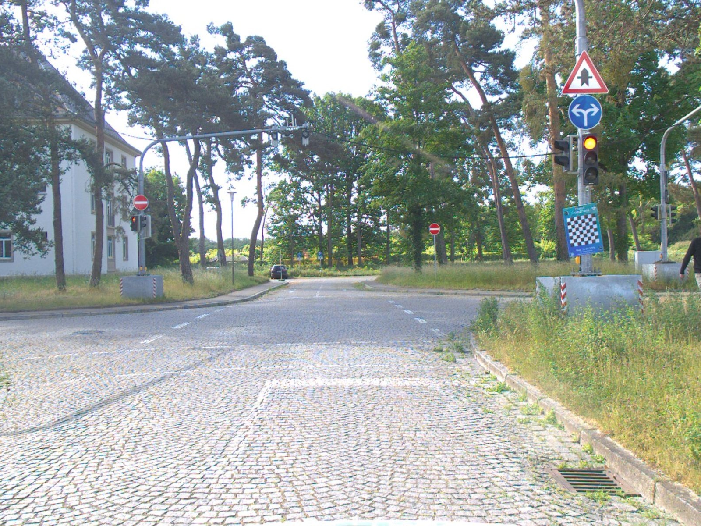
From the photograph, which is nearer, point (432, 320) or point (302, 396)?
point (302, 396)

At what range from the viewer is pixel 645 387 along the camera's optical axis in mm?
6932

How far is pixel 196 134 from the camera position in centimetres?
3676

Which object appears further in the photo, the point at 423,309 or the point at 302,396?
the point at 423,309

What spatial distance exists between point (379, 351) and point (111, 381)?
4326mm

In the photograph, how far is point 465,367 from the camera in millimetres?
10555

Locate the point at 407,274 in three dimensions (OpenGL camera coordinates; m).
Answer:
(3.50, -0.68, -43.69)

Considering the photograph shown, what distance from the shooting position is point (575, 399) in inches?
285

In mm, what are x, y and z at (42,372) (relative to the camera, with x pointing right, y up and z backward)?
(-4991, -1685, -11488)

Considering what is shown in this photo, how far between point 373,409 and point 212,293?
27559mm

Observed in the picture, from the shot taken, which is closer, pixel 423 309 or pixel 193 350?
pixel 193 350

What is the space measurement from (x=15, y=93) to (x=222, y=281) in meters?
16.6

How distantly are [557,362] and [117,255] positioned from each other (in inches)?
2298

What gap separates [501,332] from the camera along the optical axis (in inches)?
435

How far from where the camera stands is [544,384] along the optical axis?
8.10 metres

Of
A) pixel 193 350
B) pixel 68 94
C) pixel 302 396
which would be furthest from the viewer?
pixel 68 94

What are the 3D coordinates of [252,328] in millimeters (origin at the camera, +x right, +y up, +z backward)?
(-2353, -1485, -16966)

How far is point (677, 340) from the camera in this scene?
8.92 meters

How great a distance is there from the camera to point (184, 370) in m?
10.6

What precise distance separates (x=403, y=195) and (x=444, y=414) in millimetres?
36092

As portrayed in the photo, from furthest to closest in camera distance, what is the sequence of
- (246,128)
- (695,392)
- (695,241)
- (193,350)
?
(246,128) > (193,350) > (695,241) > (695,392)

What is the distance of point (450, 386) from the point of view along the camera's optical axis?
8749 mm

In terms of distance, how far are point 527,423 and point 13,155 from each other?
28337 millimetres
